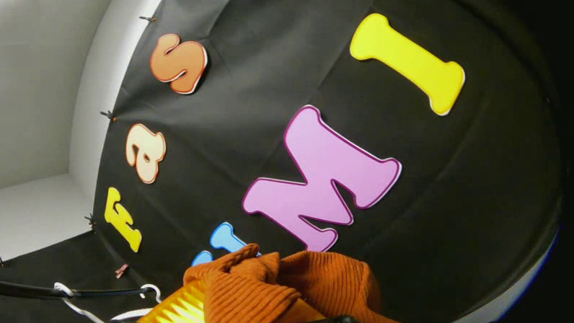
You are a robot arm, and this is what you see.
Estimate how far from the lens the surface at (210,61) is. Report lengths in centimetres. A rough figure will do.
~60 centimetres
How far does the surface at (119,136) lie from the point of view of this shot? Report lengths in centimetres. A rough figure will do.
~78 centimetres
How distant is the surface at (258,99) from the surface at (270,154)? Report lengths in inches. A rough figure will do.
~6 inches
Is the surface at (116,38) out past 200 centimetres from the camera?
No
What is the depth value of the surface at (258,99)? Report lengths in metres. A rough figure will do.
~0.56 metres
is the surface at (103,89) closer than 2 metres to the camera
Yes
